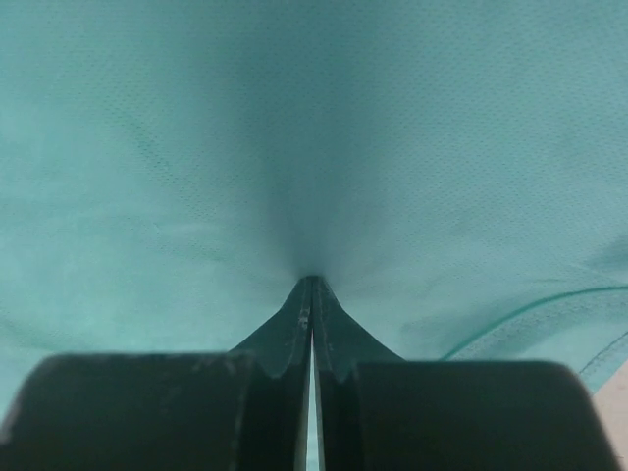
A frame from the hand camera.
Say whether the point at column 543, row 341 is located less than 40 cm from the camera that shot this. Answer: Yes.
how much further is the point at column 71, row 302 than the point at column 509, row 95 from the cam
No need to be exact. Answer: Approx. 6 cm.
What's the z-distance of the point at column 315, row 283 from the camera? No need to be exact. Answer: Approx. 14 cm.
